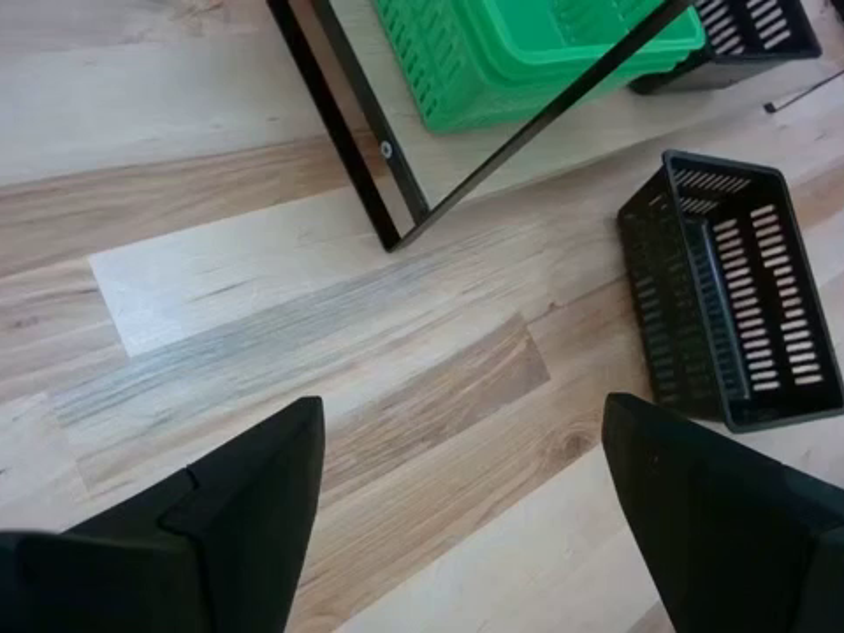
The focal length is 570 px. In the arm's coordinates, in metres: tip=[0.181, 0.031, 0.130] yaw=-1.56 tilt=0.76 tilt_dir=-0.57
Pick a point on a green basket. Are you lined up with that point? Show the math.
Green basket: at (494, 53)
Where the gripper would land if lowered straight down: (272, 453)
Error right in the image ≈ 0.041 m
Error up in the image ≈ 0.130 m
Image right, in the arm's axes = (cos(yaw), sin(yaw)) = (cos(-1.56), sin(-1.56)) = (0.011, -1.000)
Image up, in the arm's axes = (-sin(yaw), cos(yaw)) = (1.000, 0.011)
Move = error right × image right + error up × image up = 0.041 × (0.011, -1.000) + 0.130 × (1.000, 0.011) = (0.130, -0.040) m
Target = tip + move = (0.181, 0.031) + (0.130, -0.040) = (0.311, -0.009) m
Length of the move = √(0.130² + (-0.040)²) = 0.136 m
Lined up (within 0.02 m)? 0.136 ≥ 0.02, so no
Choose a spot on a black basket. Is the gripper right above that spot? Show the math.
Black basket: at (741, 357)
Where the gripper would land if lowered straight down: (272, 453)
Error right in the image ≈ 0.312 m
Error up in the image ≈ 0.067 m
Image right, in the arm's axes = (cos(yaw), sin(yaw)) = (cos(-1.56), sin(-1.56)) = (0.011, -1.000)
Image up, in the arm's axes = (-sin(yaw), cos(yaw)) = (1.000, 0.011)
Move = error right × image right + error up × image up = 0.312 × (0.011, -1.000) + 0.067 × (1.000, 0.011) = (0.070, -0.311) m
Target = tip + move = (0.181, 0.031) + (0.070, -0.311) = (0.251, -0.280) m
Length of the move = √(0.070² + (-0.311)²) = 0.319 m
Lined up (within 0.02 m)? 0.319 ≥ 0.02, so no
